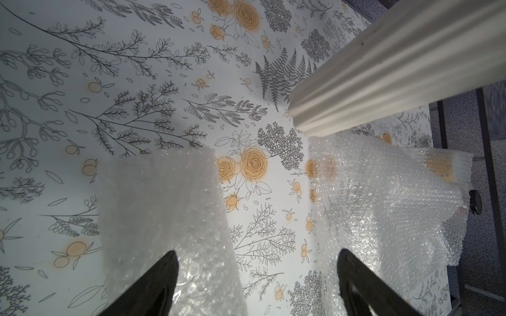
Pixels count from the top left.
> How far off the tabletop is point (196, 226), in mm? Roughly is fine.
70 millimeters
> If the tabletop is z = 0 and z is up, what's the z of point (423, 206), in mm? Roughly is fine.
42 millimeters
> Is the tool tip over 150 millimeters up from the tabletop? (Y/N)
N
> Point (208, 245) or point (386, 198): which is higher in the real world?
Point (208, 245)
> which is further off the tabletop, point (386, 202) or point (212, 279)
Point (212, 279)
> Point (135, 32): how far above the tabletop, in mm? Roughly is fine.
0 millimeters
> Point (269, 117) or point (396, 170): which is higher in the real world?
Point (396, 170)
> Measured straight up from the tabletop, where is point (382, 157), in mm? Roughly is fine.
27 millimeters
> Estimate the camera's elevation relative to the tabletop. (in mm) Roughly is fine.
203 millimeters
